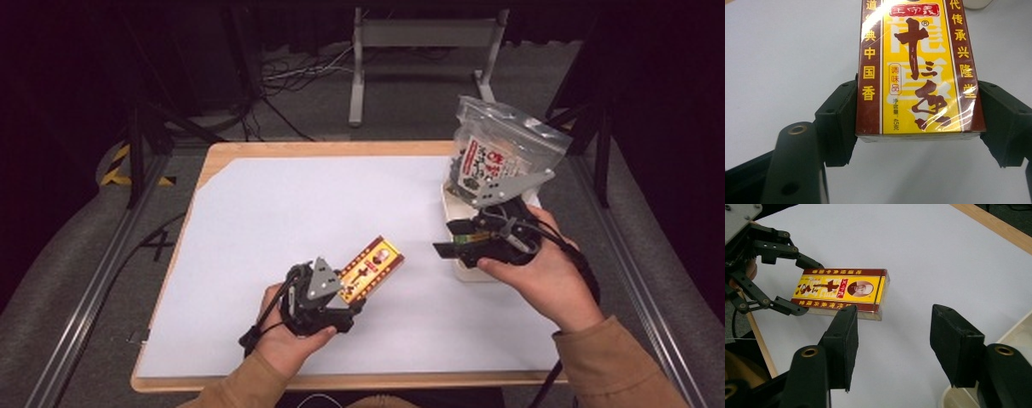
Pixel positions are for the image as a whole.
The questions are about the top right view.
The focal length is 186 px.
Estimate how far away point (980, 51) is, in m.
0.23
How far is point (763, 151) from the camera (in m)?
0.17
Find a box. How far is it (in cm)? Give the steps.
Pixel: (918, 64)
Edges: (859, 71), (975, 71)
Span in pixels = 975 - 859 = 116 px
Real span ~ 5.3 cm
Depth = focal length * real span / span in pixels = 186 * 5.3 / 116 = 8.5 cm
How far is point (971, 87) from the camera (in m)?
0.08
